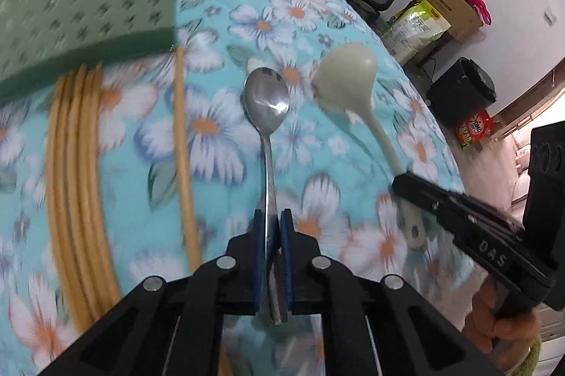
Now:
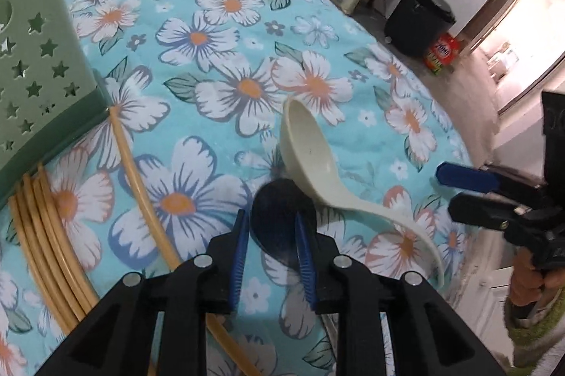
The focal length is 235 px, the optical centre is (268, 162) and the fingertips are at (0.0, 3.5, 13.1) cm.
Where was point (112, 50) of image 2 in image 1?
[190, 10]
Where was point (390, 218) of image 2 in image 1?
[378, 214]
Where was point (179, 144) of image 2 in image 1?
[223, 91]
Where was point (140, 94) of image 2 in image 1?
[204, 47]
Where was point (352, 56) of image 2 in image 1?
[383, 82]
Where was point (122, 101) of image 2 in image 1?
[188, 46]
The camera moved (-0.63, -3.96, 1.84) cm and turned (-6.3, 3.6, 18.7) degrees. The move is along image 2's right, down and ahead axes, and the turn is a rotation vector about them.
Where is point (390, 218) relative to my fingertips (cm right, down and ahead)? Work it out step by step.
In image 1: (378, 214)
Lens distortion: too large to triangulate
Depth ≈ 12.5 cm
Right of the camera ≈ 7.4 cm
Down from the camera ≈ 3.4 cm
Offset = (right, down, depth) - fingertips = (7.4, 3.4, 12.5) - (0.0, 3.5, 13.1) = (7.4, -0.1, -0.6) cm
Between the fingers? no
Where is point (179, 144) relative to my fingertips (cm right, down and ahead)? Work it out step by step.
In image 1: (223, 91)
Lens distortion: small
Without the rotation = (223, 91) rotated by (6.3, -3.6, -18.7) degrees = (180, 83)
Shift in y = 83 - 144 = -61 px
Pixels from centre = 83 - 162 = -79 px
Depth = (focal length × move down - pixels from centre × move ahead) / shift = (235 × (-3.96) - (-79) × 1.84) / (-61) = (-930.6 - (-145.36)) / (-61) = -785.24 / (-61) = 12.9 cm
Right of the camera ≈ -5.2 cm
Down from the camera ≈ -1.0 cm
Offset = (right, down, depth) - fingertips = (-5.2, -1.0, 12.9) - (0.0, 3.5, 13.1) = (-5.2, -4.5, -0.2) cm
Between the fingers? no
